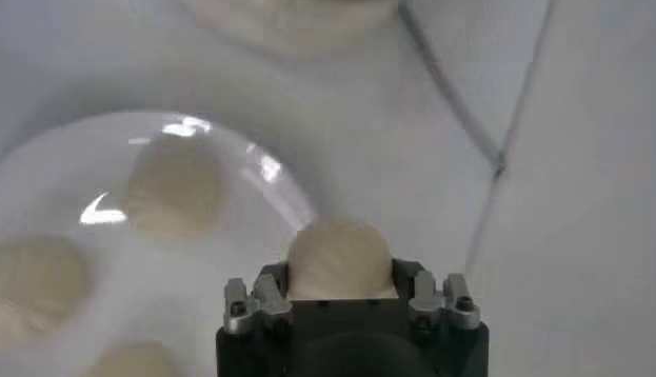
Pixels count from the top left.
How far is point column 226, row 167 from me, looking through this camera?
31.3 centimeters.
What's the camera depth reading for point column 191, row 50?
31.3 centimeters.
Measure how much further back point column 364, row 15 is relative to point column 144, row 277.
6.2 centimeters.
How far into the scene is point column 199, row 79, counting from the camera?
31.5 centimeters.
Give an estimate of the distance between point column 144, row 277 and point column 226, row 167.
11.7 centimeters.
